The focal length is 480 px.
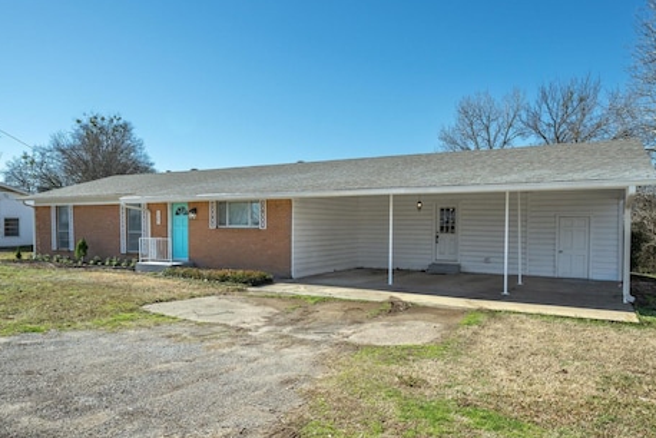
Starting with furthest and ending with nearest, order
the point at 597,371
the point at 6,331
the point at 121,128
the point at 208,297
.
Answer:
the point at 121,128, the point at 208,297, the point at 6,331, the point at 597,371

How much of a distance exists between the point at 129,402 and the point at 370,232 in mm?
13095

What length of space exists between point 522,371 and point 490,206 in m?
9.92

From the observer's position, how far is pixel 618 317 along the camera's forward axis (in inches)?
335

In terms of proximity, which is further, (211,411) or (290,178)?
(290,178)

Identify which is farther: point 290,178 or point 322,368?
point 290,178

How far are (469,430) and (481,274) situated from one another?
11.5 meters

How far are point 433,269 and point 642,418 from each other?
35.9 ft

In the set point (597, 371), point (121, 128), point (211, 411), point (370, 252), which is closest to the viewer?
point (211, 411)

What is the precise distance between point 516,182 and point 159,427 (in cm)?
870

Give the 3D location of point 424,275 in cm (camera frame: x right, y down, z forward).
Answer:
(287, 171, 1437)

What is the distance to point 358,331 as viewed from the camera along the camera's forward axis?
24.3 ft

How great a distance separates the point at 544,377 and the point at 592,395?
588 mm

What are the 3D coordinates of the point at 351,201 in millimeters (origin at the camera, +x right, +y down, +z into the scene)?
(796, -592, 16552)

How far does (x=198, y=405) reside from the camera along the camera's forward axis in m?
4.21

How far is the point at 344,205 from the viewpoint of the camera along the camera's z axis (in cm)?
1611

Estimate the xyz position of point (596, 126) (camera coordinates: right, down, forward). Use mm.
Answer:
(15314, -5226, 28234)

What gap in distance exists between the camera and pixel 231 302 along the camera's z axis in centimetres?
1003

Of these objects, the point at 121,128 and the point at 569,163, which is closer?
the point at 569,163

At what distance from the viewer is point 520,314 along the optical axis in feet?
29.0

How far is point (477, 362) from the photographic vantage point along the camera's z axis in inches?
220

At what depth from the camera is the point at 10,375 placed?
4.97 metres

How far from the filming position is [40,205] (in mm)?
20138
